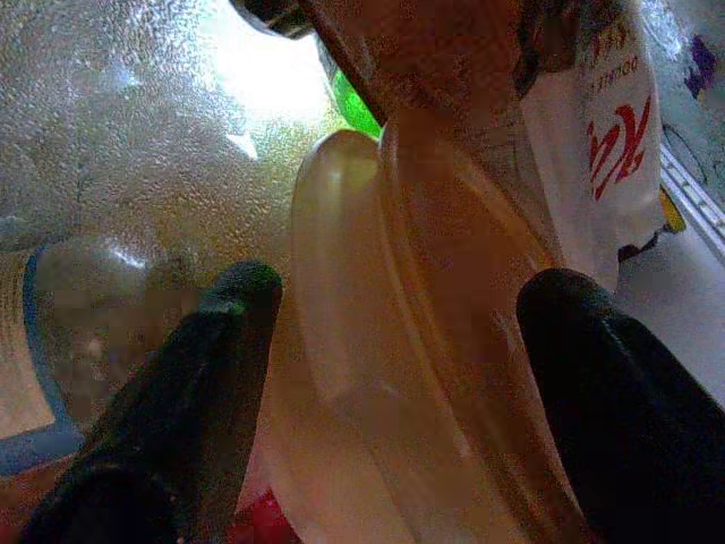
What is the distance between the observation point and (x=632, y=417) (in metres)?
0.063

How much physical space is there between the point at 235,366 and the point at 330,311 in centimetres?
2.9

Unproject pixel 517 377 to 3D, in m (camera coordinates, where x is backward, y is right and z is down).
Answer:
(-0.097, 0.032, 0.022)

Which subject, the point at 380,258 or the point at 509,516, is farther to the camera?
the point at 380,258

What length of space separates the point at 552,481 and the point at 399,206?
0.061m

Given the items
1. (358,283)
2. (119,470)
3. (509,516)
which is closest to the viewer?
(119,470)

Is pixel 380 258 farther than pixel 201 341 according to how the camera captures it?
Yes

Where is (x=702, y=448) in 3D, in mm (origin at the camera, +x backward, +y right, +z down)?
(-56, 41, 21)

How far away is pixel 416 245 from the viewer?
99 millimetres

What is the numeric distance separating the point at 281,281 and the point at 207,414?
0.054 m

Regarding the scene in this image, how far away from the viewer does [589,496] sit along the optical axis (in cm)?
7.4

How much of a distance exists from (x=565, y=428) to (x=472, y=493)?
0.064 ft

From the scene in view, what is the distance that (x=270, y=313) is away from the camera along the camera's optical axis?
0.320 feet

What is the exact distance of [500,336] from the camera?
102 mm

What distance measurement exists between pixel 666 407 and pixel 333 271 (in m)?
0.064

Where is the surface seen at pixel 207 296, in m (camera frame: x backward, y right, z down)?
(-0.087, -0.030, 0.005)

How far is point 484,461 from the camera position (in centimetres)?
7.9

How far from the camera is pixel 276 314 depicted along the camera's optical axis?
0.104 m

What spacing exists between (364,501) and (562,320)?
5.7 cm

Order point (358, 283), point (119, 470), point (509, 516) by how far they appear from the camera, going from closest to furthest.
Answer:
point (119, 470), point (509, 516), point (358, 283)

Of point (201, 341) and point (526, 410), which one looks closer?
point (201, 341)

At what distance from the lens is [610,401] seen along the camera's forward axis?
0.218 feet

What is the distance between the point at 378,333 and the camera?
3.57 inches
